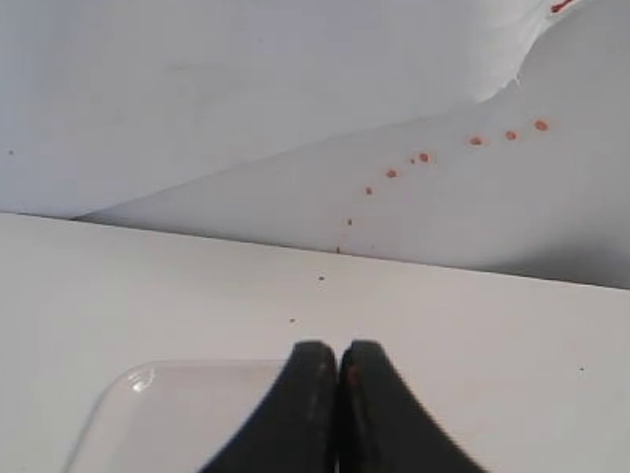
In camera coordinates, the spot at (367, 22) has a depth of 47.7 centimeters.
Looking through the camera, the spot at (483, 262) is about 59.0 centimeters away.
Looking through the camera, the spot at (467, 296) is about 57.0 centimeters away.
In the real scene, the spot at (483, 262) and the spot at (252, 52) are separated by 23.5 centimeters, point to point.
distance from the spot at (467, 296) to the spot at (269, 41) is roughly 23.4 centimeters
